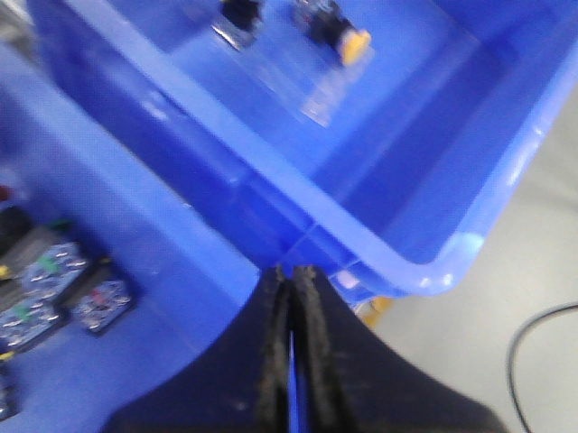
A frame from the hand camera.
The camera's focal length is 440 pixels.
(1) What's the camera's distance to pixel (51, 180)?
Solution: I'd say 25.4 cm.
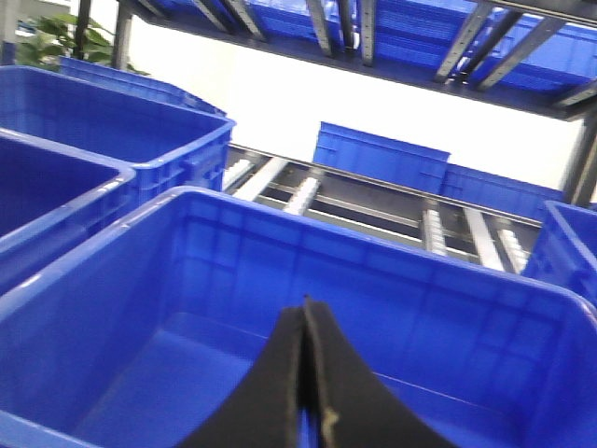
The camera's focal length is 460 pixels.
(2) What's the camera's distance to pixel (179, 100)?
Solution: I'd say 140.1 cm.
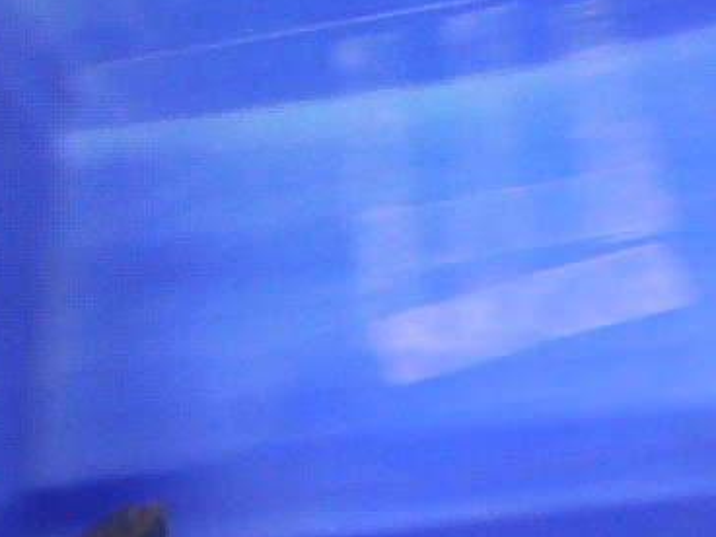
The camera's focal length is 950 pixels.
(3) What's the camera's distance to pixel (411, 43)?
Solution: I'd say 43.9 cm.
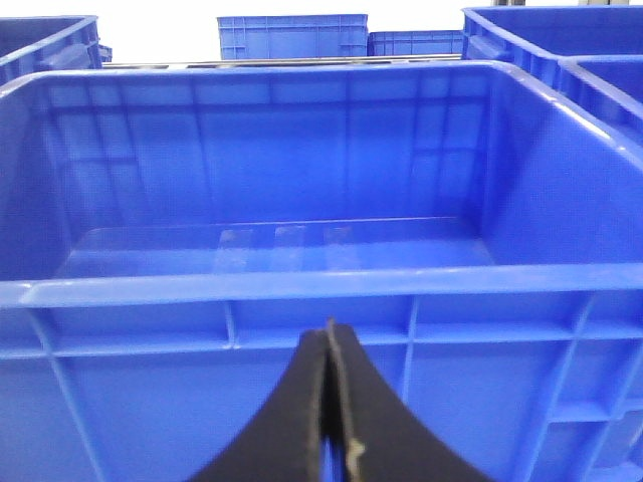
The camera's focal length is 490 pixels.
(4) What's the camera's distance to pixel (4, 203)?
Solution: I'd say 36.5 cm.
